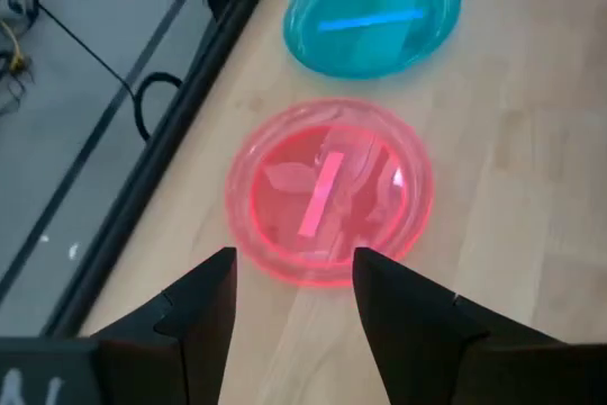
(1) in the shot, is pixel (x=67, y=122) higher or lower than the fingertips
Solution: higher
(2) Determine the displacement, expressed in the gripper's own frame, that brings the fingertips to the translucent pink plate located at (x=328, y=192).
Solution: right by 3.9 centimeters, down by 3.0 centimeters and forward by 16.9 centimeters
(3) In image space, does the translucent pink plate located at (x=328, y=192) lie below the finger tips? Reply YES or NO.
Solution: NO
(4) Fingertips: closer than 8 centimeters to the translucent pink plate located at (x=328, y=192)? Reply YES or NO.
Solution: NO
